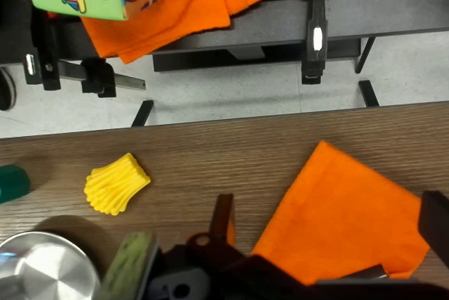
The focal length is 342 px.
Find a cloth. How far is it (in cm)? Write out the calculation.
Location: (342, 215)
Endpoints: (285, 195), (413, 272)
Apparent size = √((413 − 285)² + (272 − 195)²) = 149 px
True size ≈ 15.1 cm
Distance = focal length × true size ÷ apparent size = 342 × 15.1 ÷ 149 = 34.7 cm
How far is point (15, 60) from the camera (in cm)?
37.7
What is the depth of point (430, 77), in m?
0.982
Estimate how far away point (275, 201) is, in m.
0.374
